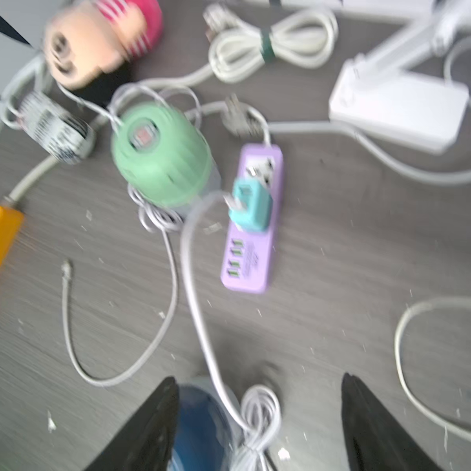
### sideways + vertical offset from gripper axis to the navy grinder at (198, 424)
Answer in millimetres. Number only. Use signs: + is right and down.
[-51, 120]

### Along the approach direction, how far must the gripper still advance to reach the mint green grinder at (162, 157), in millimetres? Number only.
179

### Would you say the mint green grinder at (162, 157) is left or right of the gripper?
left

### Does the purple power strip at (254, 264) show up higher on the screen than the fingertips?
yes

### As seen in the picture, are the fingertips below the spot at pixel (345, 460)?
no

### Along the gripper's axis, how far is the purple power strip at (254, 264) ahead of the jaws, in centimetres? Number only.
17.8

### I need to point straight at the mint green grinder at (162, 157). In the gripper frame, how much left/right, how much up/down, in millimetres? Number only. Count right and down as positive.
[-94, -42]

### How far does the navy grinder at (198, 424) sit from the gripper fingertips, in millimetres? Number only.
143

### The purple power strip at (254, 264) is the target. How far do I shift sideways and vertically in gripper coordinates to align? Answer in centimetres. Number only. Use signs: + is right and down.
[-1.2, 6.2]

